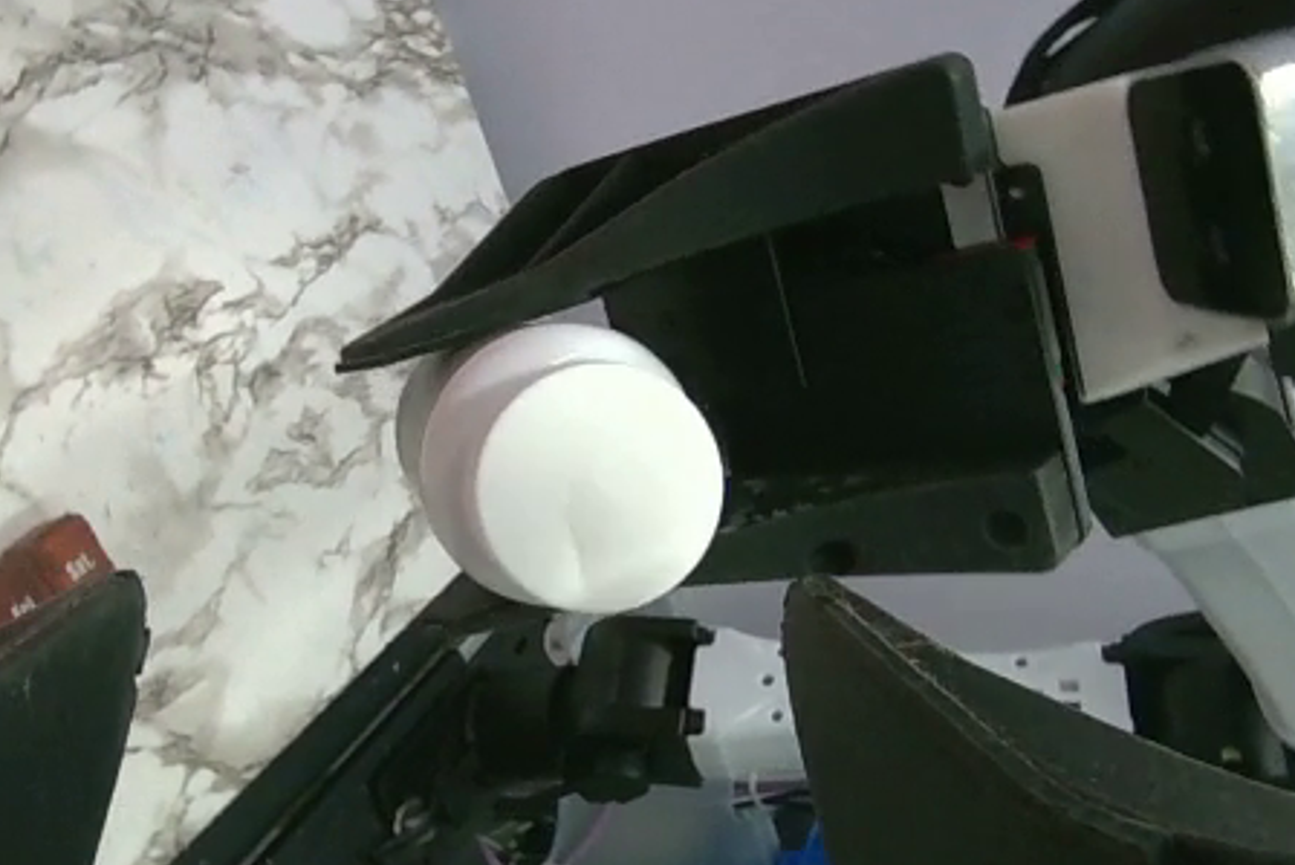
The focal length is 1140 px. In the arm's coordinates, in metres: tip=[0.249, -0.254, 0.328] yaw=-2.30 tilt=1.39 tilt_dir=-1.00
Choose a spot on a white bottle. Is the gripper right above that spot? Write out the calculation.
White bottle: at (553, 449)
Going straight down, the gripper lands: left of the image
Error right in the image ≈ 0.020 m
Error up in the image ≈ 0.026 m
Image right, in the arm's axes = (cos(yaw), sin(yaw)) = (cos(-2.30), sin(-2.30)) = (-0.666, -0.746)
Image up, in the arm's axes = (-sin(yaw), cos(yaw)) = (0.746, -0.666)
Move = error right × image right + error up × image up = 0.020 × (-0.666, -0.746) + 0.026 × (0.746, -0.666) = (0.006, -0.032) m
Goal = tip + move = (0.249, -0.254) + (0.006, -0.032) = (0.255, -0.286) m
Distance to move = √(0.006² + (-0.032)²) = 0.033 m
Lined up (within 0.02 m)? 0.033 ≥ 0.02, so no
